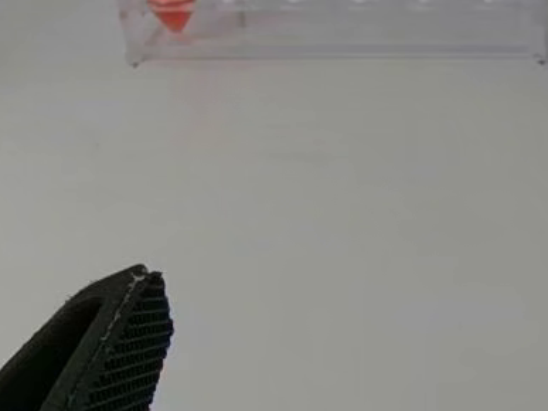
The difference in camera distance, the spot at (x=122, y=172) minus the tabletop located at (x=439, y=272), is 9.4cm.
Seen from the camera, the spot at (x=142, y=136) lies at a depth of 48.0cm.
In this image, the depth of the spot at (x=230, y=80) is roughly 52.7cm.
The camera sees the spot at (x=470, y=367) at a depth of 31.0cm.
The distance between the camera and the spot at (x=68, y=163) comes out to 46.4cm.
